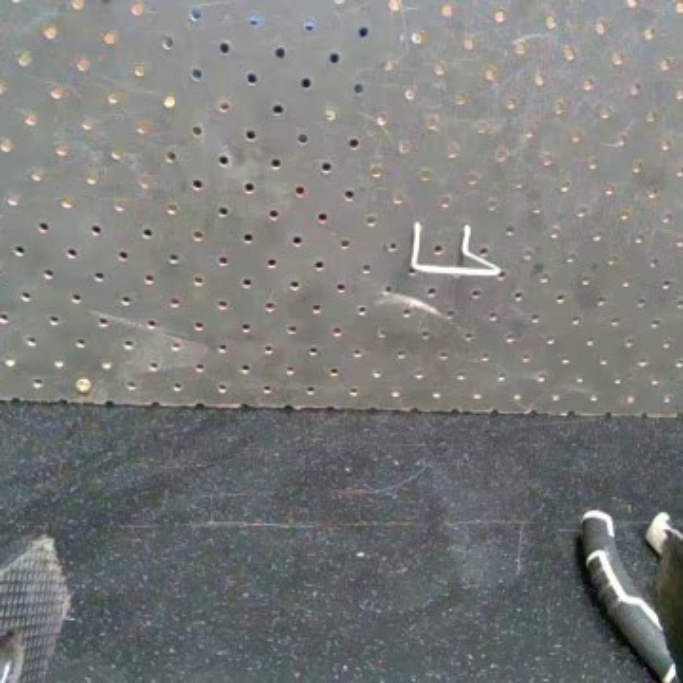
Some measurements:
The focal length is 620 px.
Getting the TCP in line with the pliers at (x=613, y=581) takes 11 centimeters right and 14 centimeters down.
